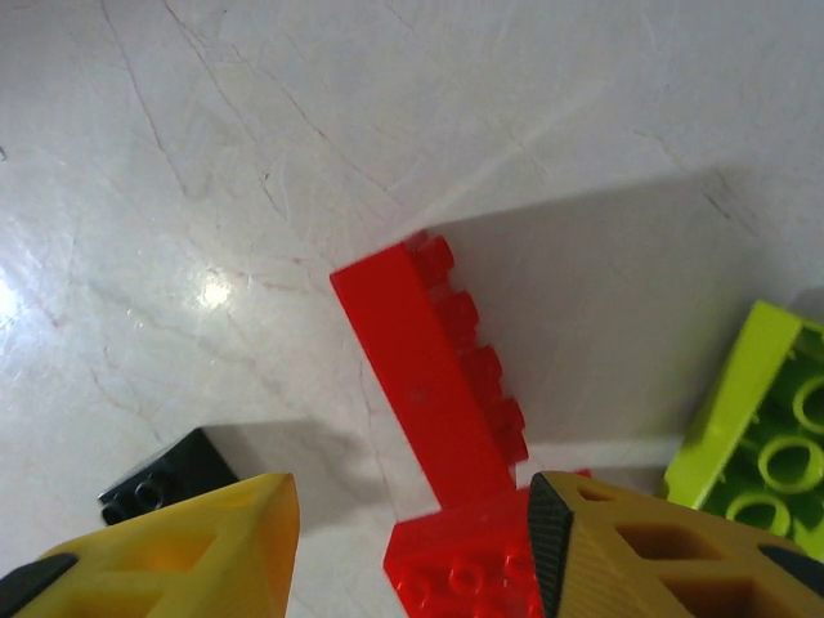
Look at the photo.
**Question:** Suppose a calibration error shifted a marker from the lime lego at column 760, row 438 to the red lego at column 425, row 374. In which direction is the shift, right or left?
Options: right | left
**Answer:** left

**Question:** After mirroring the image top-to-bottom, is the lime lego at column 760, row 438 on the left or right side?
Options: left | right
**Answer:** right

